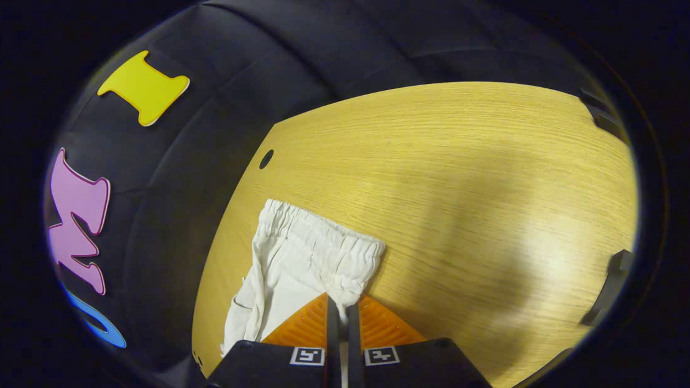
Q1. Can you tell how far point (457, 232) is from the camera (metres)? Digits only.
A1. 0.117

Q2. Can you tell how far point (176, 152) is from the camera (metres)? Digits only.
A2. 0.367

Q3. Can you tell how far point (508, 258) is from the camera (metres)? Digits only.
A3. 0.085

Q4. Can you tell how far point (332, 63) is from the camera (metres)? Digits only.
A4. 0.486

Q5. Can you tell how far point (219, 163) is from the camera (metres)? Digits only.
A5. 0.480

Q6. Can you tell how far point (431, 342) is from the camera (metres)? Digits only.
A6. 0.057

